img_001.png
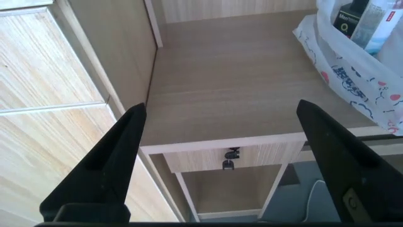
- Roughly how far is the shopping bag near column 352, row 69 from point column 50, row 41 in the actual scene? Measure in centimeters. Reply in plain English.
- Looks like 43.6 centimetres.
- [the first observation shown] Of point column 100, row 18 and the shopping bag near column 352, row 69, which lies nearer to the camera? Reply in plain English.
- Point column 100, row 18, by the look of it.
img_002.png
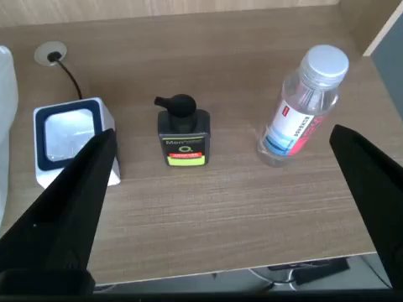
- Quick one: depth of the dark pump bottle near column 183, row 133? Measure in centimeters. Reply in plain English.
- Approximately 33.4 centimetres.
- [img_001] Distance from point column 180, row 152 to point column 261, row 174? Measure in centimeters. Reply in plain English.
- About 45.1 centimetres.
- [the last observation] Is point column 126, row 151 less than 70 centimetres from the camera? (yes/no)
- yes
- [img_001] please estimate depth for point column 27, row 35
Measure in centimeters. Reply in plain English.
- I'd say 20.1 centimetres.
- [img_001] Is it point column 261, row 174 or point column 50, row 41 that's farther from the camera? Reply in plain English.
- point column 261, row 174
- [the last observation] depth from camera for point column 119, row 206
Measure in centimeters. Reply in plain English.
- Depth: 38.7 centimetres.
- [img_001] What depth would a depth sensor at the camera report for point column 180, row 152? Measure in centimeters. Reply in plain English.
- Approximately 39.9 centimetres.
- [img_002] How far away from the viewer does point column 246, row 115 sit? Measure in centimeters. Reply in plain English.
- Somewhere near 46.5 centimetres.
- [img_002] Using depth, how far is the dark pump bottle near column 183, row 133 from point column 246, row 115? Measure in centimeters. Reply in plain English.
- Approximately 16.9 centimetres.
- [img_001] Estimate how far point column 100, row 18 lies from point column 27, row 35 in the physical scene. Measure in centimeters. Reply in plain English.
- Straight line: 8.0 centimetres.
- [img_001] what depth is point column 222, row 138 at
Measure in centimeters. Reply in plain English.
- 35.6 centimetres.
